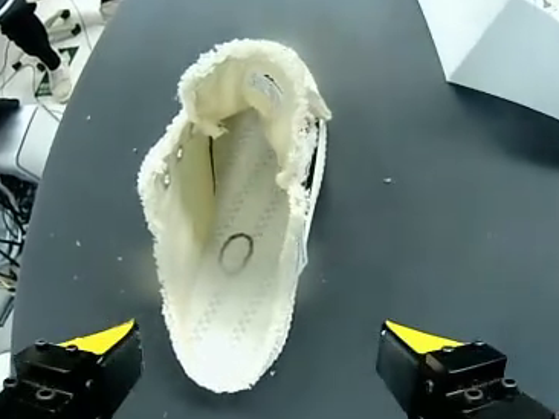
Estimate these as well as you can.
Please work out how wide the shoe near (232, 175) is. Answer in a sentence.
Answer: The shoe near (232, 175) measures 8 centimetres across.
